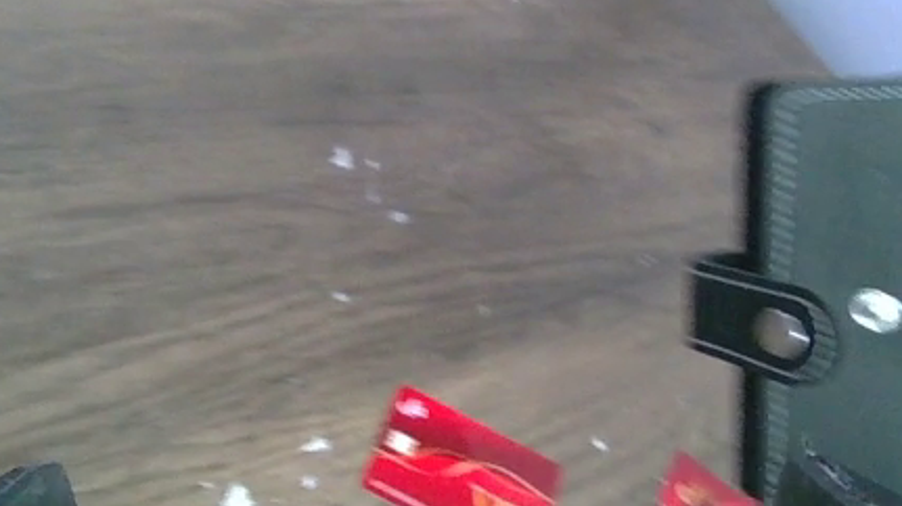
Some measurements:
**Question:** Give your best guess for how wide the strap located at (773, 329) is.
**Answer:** 21 millimetres.

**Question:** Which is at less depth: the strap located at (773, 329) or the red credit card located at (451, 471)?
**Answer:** The strap.

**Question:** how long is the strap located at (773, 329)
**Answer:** 34 millimetres.

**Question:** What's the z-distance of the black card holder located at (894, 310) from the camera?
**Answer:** 183 millimetres.

